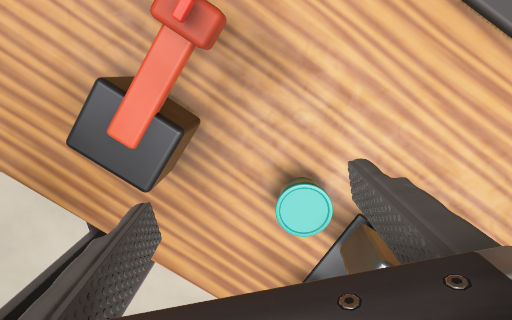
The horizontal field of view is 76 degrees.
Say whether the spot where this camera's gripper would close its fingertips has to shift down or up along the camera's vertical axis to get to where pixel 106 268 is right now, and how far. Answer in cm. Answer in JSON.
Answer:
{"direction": "down", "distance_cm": 1.9}

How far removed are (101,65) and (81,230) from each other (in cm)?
118.4

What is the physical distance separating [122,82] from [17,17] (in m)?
0.21

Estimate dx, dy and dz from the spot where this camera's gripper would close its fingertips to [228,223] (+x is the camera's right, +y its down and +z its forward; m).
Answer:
(-0.042, 0.080, 0.346)

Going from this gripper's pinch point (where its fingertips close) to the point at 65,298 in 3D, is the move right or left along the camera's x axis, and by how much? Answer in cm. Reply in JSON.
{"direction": "left", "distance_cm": 6.0}

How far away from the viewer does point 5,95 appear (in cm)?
49.5

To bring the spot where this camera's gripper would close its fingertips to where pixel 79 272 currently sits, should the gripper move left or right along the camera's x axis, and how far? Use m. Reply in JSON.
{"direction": "left", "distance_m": 0.062}

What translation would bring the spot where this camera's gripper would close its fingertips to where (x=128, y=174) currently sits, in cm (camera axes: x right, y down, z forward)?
(-15.5, -0.5, 22.1)

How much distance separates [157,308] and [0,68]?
4.339 feet

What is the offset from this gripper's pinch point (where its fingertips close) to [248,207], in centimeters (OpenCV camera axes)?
(-1.0, 5.2, 33.7)

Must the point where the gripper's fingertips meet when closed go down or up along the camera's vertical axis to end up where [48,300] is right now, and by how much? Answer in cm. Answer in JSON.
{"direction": "down", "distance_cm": 2.3}

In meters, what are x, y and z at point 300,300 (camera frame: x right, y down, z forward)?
(0.009, 0.029, 0.067)

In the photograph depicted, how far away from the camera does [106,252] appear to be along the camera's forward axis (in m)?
0.13

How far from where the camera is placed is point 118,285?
13.2 centimetres

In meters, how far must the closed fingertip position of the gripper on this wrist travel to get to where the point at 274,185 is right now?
0.33

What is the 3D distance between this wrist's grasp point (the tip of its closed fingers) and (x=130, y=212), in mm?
65

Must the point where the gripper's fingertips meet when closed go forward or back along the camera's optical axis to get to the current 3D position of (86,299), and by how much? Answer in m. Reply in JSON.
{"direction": "back", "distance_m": 0.072}

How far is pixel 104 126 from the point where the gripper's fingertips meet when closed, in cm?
28.0

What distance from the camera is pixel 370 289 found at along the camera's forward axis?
0.07 meters

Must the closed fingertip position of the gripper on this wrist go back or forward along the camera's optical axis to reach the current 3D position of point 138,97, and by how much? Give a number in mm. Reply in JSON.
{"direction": "forward", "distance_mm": 189}
